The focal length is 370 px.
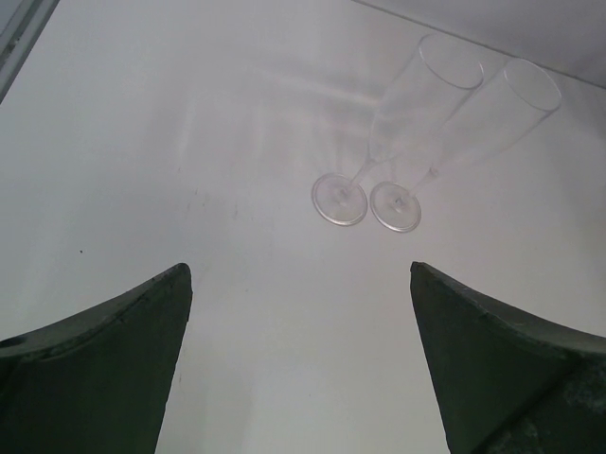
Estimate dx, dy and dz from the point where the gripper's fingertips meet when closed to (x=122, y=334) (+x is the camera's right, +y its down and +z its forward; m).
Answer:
(-0.044, 0.008, -0.057)

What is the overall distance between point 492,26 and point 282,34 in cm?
42.3

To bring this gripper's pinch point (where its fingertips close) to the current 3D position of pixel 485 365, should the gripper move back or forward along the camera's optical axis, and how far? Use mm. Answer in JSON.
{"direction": "back", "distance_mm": 61}

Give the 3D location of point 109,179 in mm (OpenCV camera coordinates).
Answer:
(-197, -49, 367)

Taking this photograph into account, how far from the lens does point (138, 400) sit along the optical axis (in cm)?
10.1

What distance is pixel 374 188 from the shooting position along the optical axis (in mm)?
460

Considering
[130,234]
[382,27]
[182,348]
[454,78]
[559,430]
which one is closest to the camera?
[559,430]

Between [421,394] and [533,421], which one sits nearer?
[533,421]

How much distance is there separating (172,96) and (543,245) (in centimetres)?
52.6

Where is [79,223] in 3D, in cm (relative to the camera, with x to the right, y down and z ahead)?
(-21.2, -0.4, 34.1)

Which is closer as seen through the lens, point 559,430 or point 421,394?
point 559,430

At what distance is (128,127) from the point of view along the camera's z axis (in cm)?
39.7

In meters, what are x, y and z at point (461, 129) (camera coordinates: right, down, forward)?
(0.129, -0.082, 0.303)

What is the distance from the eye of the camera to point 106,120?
1.291ft

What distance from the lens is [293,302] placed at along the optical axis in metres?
0.370

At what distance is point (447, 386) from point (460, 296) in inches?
1.18

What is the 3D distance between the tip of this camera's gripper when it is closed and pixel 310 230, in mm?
261

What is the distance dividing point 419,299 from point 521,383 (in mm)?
64

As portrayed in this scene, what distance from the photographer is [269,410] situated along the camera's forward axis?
323 mm

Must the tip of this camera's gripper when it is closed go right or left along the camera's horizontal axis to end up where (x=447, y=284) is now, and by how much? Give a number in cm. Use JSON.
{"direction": "right", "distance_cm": 4.7}

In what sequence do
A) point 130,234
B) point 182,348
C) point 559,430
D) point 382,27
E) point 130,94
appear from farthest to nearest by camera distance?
1. point 382,27
2. point 130,94
3. point 130,234
4. point 182,348
5. point 559,430

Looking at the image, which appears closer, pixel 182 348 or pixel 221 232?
pixel 182 348

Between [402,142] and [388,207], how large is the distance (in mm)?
156

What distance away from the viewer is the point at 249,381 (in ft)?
1.075

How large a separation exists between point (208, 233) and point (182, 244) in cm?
2.9

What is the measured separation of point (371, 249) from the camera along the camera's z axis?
423 millimetres

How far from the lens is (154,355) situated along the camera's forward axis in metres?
0.112
